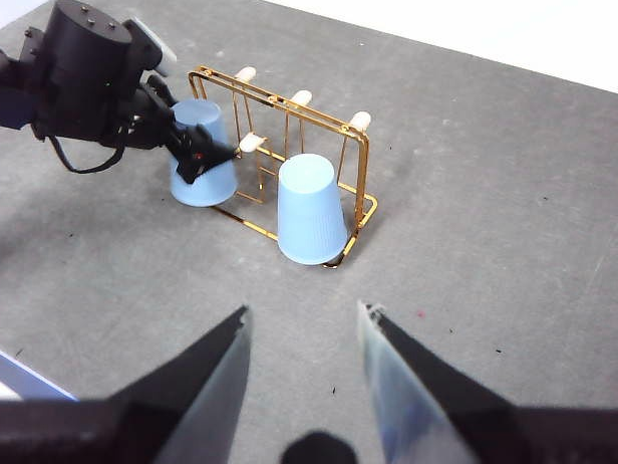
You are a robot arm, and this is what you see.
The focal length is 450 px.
Tell me if pixel column 128, row 387 is farther away than pixel column 181, row 234.
No.
Estimate depth: pixel column 264, row 22. Answer in a sentence.
The image puts pixel column 264, row 22 at a depth of 855mm.
Say which is more distant from the camera: pixel column 240, row 177 or pixel column 82, row 320. Answer in a sentence.
As for pixel column 240, row 177 and pixel column 82, row 320, the farther away is pixel column 240, row 177.
Looking at this photo, what's the depth of pixel column 93, row 248? Answer in a sentence.
Looking through the camera, pixel column 93, row 248 is about 573mm away.
Pixel column 464, row 180 is how far from the camera? Answer in a sentence.
The z-distance from the camera to pixel column 464, row 180 is 629mm.
